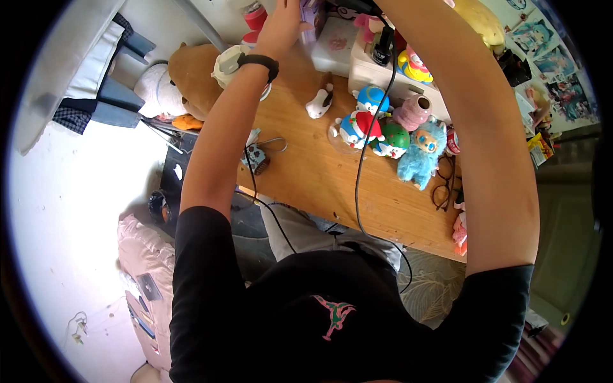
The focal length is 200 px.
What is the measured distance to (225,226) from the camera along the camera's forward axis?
0.240 metres

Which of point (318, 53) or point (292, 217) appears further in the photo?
point (292, 217)

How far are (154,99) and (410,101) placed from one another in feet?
3.927

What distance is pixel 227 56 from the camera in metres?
0.316

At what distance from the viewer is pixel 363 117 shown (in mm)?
317

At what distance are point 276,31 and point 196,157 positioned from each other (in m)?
0.246

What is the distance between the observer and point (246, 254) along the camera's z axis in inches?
48.84

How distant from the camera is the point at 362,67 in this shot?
0.295 m

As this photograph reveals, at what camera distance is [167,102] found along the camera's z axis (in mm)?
781

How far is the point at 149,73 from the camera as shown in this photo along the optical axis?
2.291 ft

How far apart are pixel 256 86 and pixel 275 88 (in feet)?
0.654

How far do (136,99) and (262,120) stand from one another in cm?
77.1

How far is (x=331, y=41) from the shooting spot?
369 mm

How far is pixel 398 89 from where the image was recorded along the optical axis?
32.3cm

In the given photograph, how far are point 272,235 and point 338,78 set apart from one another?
1.697 feet

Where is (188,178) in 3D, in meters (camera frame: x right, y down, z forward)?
(-0.160, -0.007, 0.227)

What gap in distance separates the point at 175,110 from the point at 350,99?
3.347ft

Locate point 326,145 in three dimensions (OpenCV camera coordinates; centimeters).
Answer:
(4.1, -8.7, 44.0)

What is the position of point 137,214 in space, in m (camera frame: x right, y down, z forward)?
(-1.232, 0.219, 1.000)
